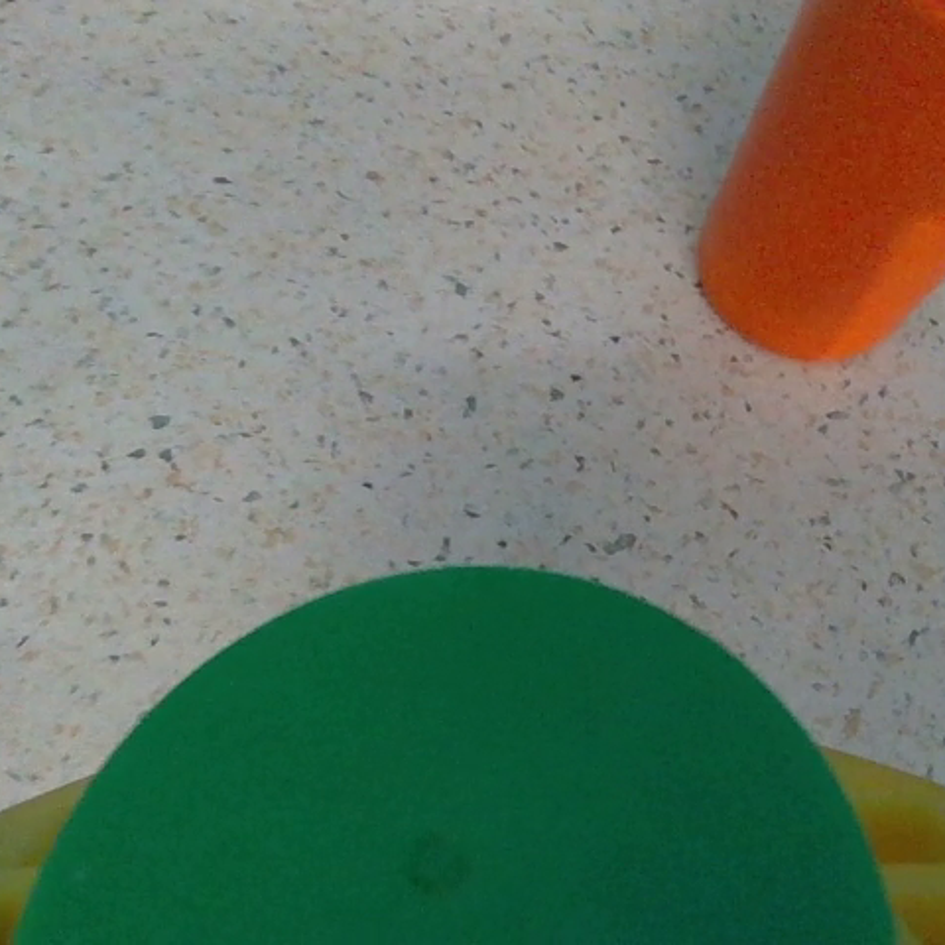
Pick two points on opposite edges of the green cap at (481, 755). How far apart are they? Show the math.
Physical span ~ 4.0 cm
Edges: (115, 755), (819, 755)
Span in the image = 819 - 115 = 704 px
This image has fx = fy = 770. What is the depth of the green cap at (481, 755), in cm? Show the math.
Depth = focal length * physical span / span in the image = 770 * 4.0 / 704 = 4.4 cm
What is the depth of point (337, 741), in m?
0.04
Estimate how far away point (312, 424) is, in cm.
17.8
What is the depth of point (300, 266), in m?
0.19
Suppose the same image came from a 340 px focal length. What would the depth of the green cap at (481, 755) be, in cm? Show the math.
Depth = focal length * physical span / span in the image = 340 * 4.0 / 704 = 1.9 cm
